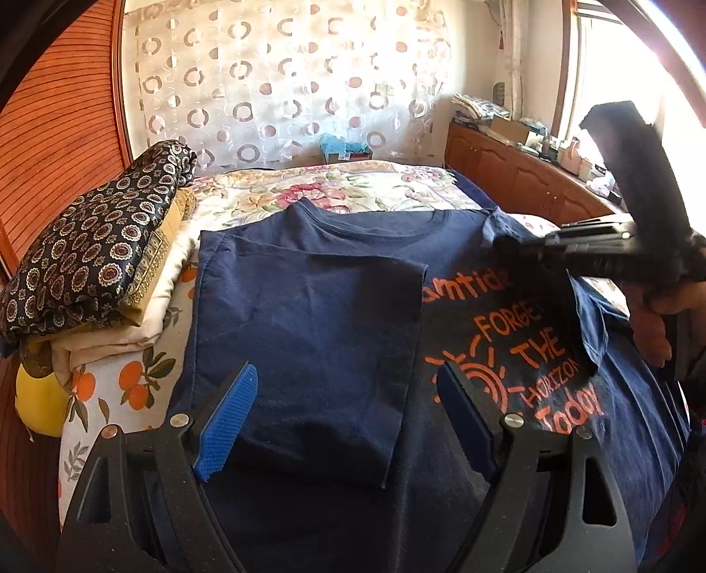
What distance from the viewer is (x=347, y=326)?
0.583 ft

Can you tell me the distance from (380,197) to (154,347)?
0.907 metres

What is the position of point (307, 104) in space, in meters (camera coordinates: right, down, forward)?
(-0.248, -1.264, 1.462)

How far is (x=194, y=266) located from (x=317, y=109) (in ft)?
5.784

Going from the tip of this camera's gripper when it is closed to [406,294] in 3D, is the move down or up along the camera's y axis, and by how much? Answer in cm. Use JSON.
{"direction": "up", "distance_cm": 3.6}

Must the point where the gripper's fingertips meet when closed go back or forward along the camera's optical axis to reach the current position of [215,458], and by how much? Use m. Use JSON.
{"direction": "back", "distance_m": 0.066}

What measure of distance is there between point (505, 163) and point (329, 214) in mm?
1613

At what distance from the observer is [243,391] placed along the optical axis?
9.4 centimetres

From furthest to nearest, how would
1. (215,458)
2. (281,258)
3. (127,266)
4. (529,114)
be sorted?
(529,114), (281,258), (127,266), (215,458)

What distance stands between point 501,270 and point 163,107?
2.036 metres

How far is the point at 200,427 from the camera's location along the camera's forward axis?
6.6cm

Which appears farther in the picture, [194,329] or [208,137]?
[208,137]

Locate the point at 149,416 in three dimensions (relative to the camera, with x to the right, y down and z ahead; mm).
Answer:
(-125, 77, 129)

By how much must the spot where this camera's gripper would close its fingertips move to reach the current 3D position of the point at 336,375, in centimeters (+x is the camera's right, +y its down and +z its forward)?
(-0.4, 1.0, 1.9)

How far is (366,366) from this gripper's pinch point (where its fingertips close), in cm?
3.0

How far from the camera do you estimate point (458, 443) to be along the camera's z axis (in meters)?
0.126

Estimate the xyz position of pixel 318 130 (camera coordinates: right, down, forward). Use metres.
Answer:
(-0.178, -1.129, 1.607)

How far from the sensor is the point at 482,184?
1.588 m

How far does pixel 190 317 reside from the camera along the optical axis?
0.605ft

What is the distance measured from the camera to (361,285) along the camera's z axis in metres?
0.205

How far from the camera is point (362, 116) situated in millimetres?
1591

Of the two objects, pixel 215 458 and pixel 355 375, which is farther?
pixel 355 375

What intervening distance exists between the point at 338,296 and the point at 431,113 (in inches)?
81.09

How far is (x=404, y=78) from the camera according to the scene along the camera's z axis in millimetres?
1406

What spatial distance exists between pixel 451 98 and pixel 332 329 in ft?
7.193

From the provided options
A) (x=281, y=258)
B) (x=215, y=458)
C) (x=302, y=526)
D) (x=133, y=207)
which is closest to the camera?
(x=215, y=458)

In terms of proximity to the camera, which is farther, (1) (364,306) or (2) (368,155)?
(2) (368,155)
